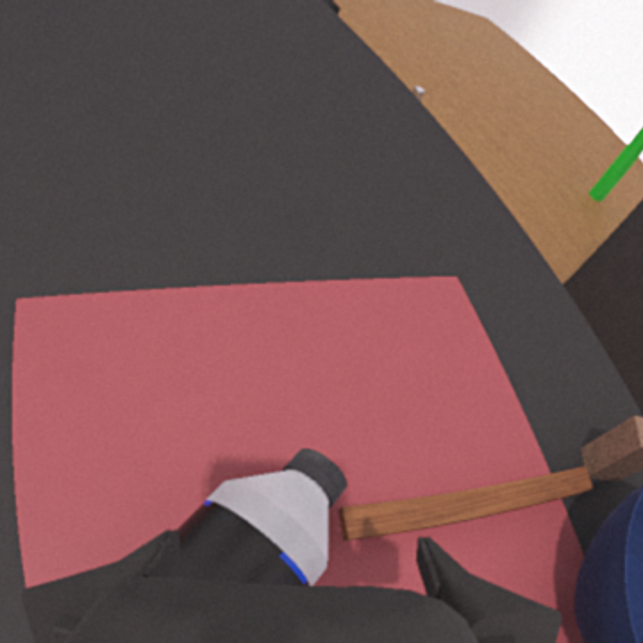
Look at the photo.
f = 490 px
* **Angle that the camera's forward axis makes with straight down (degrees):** 39
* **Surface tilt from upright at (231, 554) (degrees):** 79
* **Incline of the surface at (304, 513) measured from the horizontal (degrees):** 36
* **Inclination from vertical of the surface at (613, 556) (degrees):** 6
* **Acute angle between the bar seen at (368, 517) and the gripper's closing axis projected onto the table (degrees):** 10
